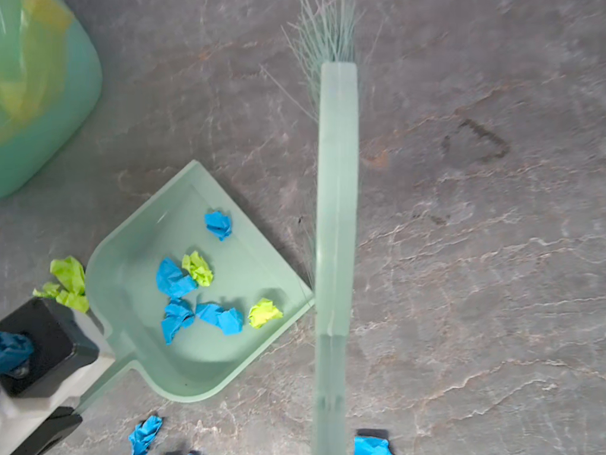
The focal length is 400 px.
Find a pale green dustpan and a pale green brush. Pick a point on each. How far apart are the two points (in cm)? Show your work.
Pale green dustpan: at (188, 368), depth ≈ 31.5 cm
Pale green brush: at (323, 31), depth ≈ 33.6 cm
Gap in the image plane ≈ 28.1 cm
Depth gap = 33.6 - 31.5 = 2.1 cm
Distance = √(gap in the image plane² + depth gap²) = √(28.1² + 2.1²) = 28.2 cm
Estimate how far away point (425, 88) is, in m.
0.319
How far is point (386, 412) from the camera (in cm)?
30.2
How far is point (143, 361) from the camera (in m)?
0.292
